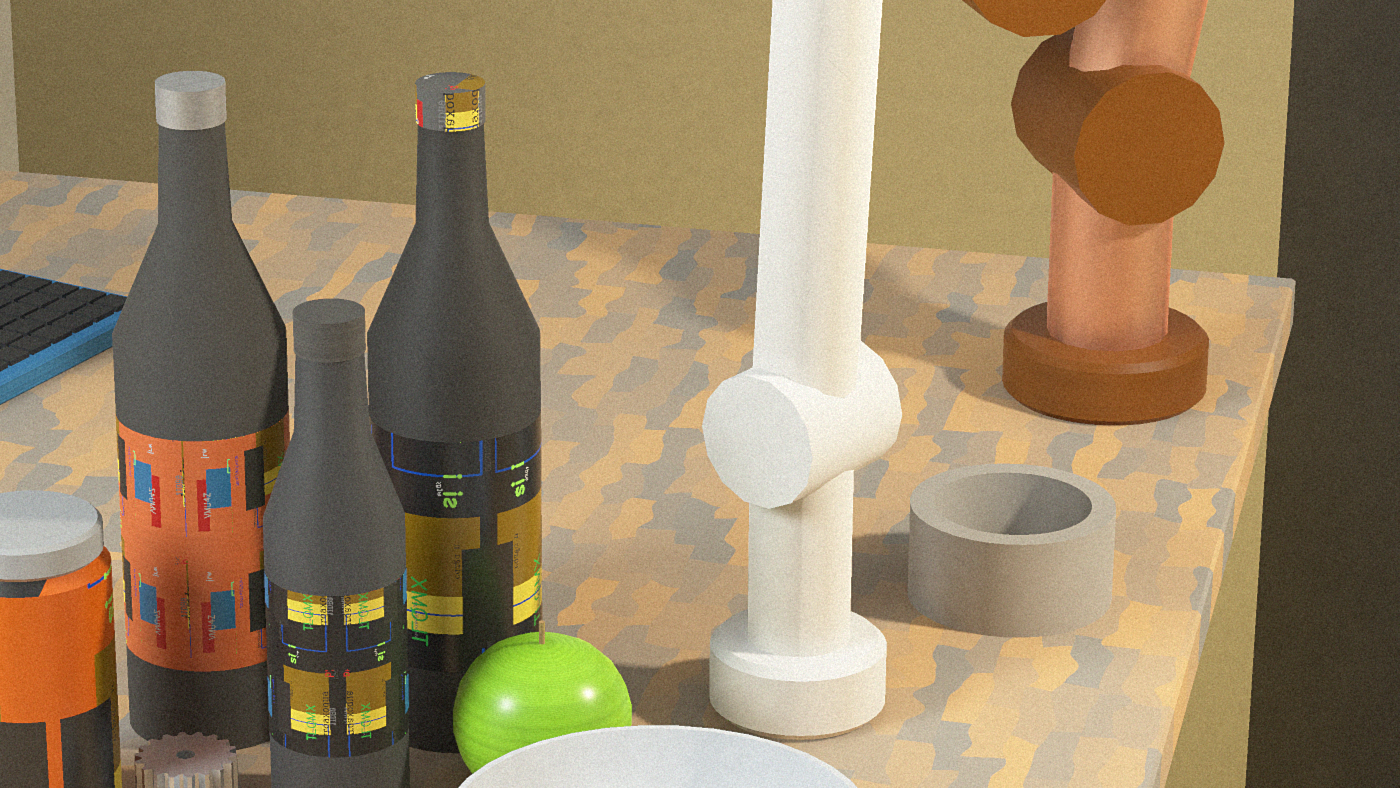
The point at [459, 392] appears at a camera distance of 6ft.
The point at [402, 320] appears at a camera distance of 6ft.
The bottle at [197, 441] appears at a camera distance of 6ft.
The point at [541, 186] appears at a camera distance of 17ft.
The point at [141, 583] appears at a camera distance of 6ft.
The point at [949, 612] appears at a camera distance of 7ft.
